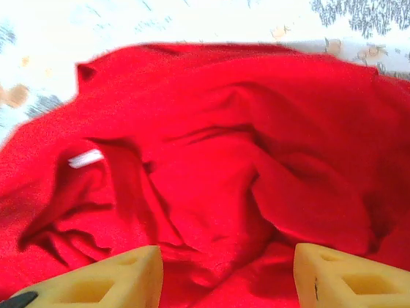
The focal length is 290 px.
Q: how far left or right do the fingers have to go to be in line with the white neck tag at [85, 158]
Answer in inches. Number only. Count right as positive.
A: -4.1
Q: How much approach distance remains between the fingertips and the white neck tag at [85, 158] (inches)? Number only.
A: 4.8
